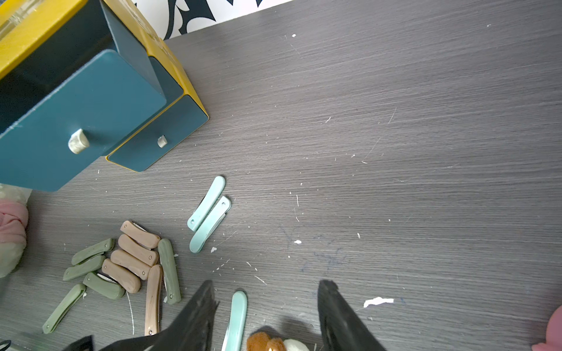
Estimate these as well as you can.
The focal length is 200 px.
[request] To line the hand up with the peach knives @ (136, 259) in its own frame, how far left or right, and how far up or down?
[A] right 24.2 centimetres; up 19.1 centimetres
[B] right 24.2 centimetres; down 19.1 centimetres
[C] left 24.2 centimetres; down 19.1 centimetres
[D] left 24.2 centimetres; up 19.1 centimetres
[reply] [C] left 24.2 centimetres; down 19.1 centimetres
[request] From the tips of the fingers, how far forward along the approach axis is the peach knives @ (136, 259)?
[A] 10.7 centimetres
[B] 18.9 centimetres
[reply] [B] 18.9 centimetres
